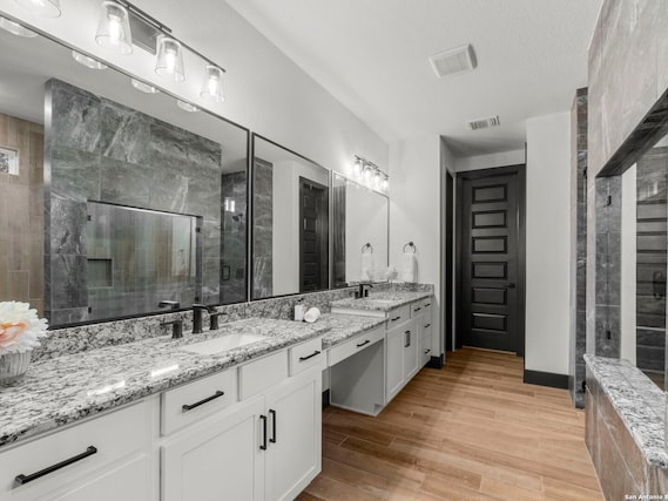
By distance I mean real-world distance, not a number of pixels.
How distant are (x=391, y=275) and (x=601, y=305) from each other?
2222 millimetres

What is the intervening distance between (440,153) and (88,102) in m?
3.46

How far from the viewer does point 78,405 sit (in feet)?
2.96

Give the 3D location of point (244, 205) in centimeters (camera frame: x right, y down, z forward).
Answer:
(-55, -28, 215)

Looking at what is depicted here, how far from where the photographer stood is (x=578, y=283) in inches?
110

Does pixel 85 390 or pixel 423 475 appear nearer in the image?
pixel 85 390

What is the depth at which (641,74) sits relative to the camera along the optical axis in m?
1.24

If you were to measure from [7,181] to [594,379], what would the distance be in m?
2.88

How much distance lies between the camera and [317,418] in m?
1.86

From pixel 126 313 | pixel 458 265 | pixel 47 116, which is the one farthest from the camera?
pixel 458 265

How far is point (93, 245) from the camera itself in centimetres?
147

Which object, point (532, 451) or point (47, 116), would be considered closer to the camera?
point (47, 116)

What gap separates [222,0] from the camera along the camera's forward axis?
1998 mm

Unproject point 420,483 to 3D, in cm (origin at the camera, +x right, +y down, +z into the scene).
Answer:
(50, 134, 192)

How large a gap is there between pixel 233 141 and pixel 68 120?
844mm

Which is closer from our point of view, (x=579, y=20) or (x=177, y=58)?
(x=177, y=58)

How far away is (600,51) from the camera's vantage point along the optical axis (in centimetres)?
194

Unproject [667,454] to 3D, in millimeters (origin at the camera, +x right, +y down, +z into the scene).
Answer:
(1008, 616, 974)

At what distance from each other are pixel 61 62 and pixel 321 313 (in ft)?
7.00

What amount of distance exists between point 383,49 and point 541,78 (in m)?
1.38

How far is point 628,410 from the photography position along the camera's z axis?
131 cm

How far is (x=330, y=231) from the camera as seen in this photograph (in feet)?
10.1

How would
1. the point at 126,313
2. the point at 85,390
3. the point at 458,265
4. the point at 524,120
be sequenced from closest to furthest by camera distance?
1. the point at 85,390
2. the point at 126,313
3. the point at 524,120
4. the point at 458,265
